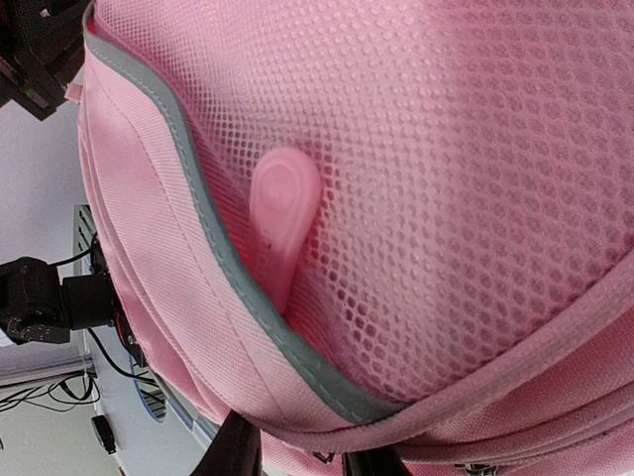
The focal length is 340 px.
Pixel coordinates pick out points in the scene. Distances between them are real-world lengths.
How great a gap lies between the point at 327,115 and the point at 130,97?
0.068 metres

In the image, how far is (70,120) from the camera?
39.2cm

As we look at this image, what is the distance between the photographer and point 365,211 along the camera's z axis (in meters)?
0.067

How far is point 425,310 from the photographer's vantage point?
0.063 metres

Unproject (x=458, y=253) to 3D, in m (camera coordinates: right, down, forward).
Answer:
(0.028, 0.003, 0.059)

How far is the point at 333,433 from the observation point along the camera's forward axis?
65 mm

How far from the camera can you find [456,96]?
57mm

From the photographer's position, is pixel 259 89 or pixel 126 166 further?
pixel 126 166

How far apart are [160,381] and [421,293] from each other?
0.331m

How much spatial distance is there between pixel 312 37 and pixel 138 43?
66 millimetres

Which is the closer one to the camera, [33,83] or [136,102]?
[136,102]

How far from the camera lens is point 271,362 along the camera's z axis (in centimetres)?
7.1

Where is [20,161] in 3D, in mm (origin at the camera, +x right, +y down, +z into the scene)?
(-415, -111, 359)

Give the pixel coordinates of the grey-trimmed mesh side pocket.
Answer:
[183,208]

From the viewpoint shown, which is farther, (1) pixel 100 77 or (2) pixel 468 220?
(1) pixel 100 77

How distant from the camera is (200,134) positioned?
8.6cm

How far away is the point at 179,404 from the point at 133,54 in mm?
299

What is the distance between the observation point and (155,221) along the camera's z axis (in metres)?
0.095
